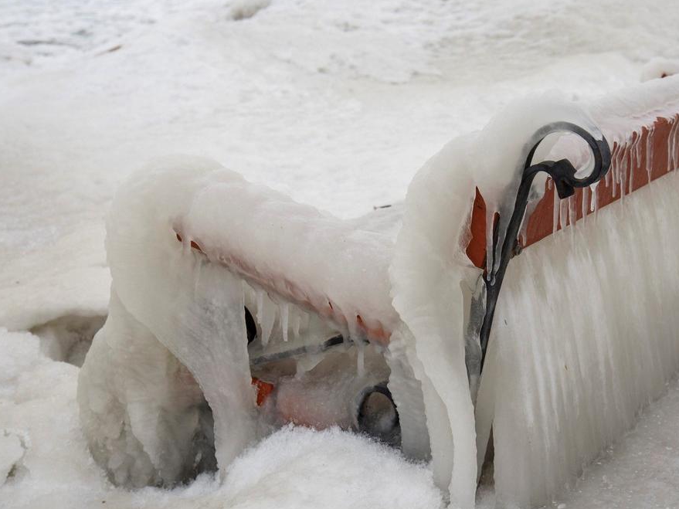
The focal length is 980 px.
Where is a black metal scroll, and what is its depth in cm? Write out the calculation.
Position in the image: (518, 215)
Endpoints: (466, 368), (580, 128)
Size in pixels = sqrt((580 - 466)^2 + (368 - 128)^2) = 266 px
True size ≈ 35.3 cm
Distance = focal length * true size / size in pixels = 980 * 35.3 / 266 = 130.1 cm
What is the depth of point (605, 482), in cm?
156.7
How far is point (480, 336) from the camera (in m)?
1.41
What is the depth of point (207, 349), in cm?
167.8
